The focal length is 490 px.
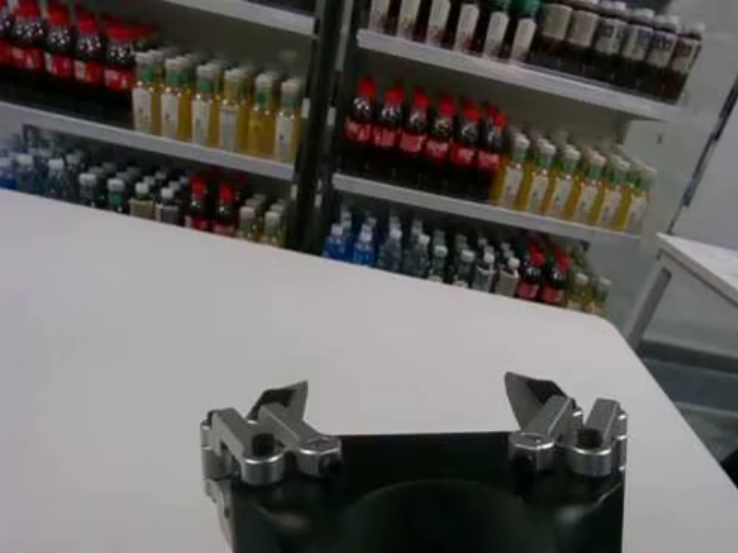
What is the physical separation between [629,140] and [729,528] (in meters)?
1.51

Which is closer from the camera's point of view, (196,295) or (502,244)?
(196,295)

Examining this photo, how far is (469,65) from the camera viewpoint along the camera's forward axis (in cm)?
123.9

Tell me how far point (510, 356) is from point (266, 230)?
1.02 meters

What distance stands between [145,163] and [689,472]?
63.93 inches

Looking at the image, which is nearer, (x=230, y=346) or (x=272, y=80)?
(x=230, y=346)

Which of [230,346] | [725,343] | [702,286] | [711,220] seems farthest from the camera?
[725,343]

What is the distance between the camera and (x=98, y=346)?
0.42 m

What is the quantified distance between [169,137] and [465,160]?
2.614 feet

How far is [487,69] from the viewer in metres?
1.24

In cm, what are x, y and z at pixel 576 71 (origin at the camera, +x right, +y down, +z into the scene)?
(55.3, -54.6, 127.5)

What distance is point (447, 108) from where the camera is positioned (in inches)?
51.63

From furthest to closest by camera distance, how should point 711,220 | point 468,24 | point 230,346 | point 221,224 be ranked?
1. point 711,220
2. point 221,224
3. point 468,24
4. point 230,346

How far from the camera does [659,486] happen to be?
1.300ft

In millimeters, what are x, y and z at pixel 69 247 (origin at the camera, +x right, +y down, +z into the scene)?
(-331, -32, 562)

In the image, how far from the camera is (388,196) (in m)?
1.35

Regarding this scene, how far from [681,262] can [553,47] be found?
2.074ft

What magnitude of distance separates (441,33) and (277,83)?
448 millimetres

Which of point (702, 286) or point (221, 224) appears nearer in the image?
point (702, 286)

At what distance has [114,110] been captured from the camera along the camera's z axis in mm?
1337

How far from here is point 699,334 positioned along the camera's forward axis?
226.9 cm

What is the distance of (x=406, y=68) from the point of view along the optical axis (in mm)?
1508

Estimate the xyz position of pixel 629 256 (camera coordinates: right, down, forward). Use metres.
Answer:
(0.811, -0.063, 1.483)
